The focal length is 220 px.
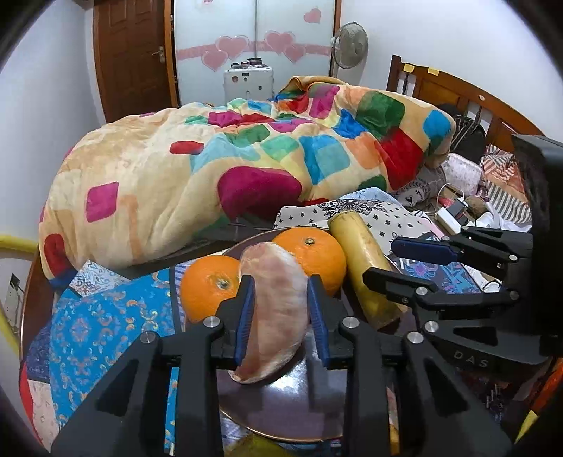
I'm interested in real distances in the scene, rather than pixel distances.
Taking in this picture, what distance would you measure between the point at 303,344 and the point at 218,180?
28.6 cm

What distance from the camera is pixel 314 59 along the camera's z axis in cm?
157.6

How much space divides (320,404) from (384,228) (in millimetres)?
203

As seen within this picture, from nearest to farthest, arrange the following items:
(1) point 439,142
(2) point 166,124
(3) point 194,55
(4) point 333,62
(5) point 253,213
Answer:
(5) point 253,213
(1) point 439,142
(2) point 166,124
(3) point 194,55
(4) point 333,62

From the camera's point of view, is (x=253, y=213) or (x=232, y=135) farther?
(x=232, y=135)

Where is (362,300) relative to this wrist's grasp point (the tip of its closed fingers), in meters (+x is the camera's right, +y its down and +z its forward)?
(0.064, 0.023, 0.024)

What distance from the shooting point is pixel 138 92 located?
5.320 ft

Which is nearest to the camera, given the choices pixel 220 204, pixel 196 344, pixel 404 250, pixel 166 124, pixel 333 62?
pixel 196 344

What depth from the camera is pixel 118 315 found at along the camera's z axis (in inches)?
6.30

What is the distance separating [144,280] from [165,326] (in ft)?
0.21

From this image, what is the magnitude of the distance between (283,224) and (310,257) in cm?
21.5

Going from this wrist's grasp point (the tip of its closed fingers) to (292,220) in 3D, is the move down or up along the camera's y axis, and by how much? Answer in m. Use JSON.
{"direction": "up", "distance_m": 0.046}

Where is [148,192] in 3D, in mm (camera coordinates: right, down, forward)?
(-255, -66, 352)

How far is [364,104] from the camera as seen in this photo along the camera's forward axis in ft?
1.85

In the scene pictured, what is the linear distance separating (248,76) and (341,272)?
1.59m

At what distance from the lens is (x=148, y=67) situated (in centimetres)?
147.7

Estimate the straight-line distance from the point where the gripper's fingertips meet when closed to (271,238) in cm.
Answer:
8.9

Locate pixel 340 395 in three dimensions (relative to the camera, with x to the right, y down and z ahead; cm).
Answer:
(4.2, 12.3, 11.7)

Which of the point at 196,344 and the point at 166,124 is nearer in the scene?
the point at 196,344

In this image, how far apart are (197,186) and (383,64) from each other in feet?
5.72

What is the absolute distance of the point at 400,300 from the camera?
0.372 ft

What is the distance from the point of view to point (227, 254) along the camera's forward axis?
199 mm

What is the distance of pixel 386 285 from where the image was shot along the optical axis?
125 mm

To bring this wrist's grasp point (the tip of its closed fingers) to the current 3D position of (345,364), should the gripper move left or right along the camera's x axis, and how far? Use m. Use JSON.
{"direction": "right", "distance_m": 0.023}

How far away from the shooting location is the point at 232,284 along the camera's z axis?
142 mm

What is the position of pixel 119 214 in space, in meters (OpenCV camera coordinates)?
(-0.309, -0.024, 0.324)

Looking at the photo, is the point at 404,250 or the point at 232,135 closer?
the point at 404,250
